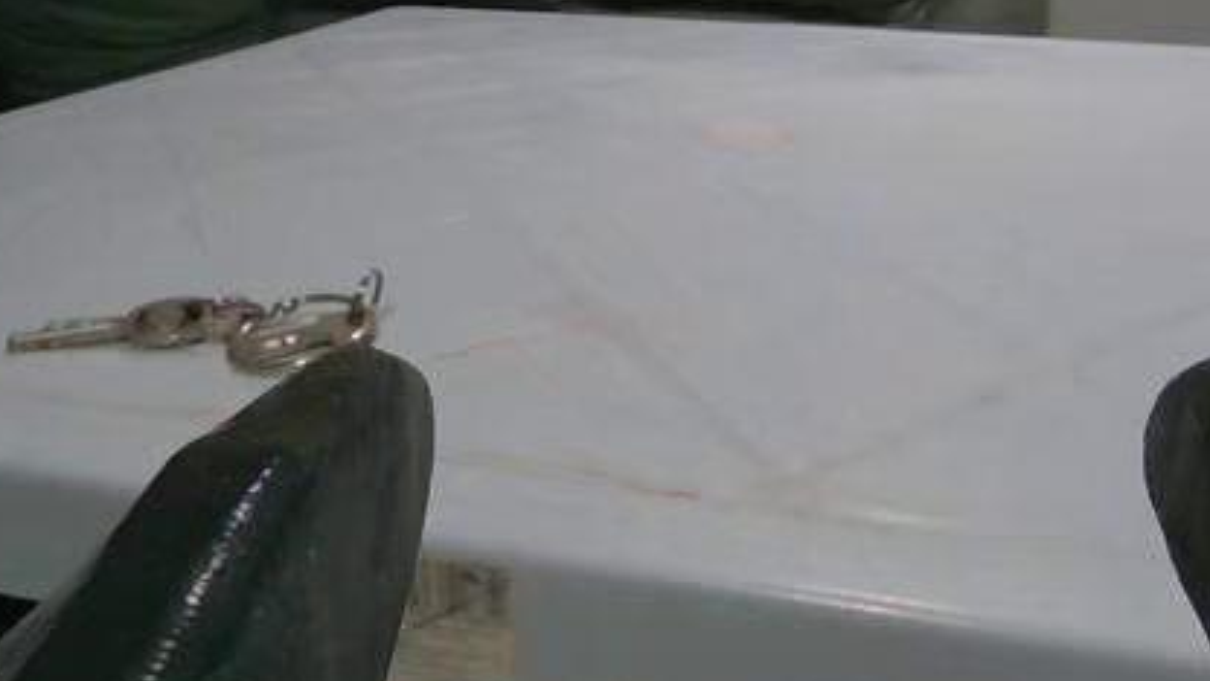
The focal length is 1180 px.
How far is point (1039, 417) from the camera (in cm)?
31.8
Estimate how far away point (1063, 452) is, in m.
0.300
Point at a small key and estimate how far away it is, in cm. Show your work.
Pixel: (173, 321)
Edge pixels: (41, 326), (248, 321)
Apparent size = sqrt((248 - 41)^2 + (326 - 321)^2) = 207 px
True size: about 6.1 cm
Depth = focal length * true size / apparent size = 1180 * 6.1 / 207 = 34.8 cm
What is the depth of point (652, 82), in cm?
72.8
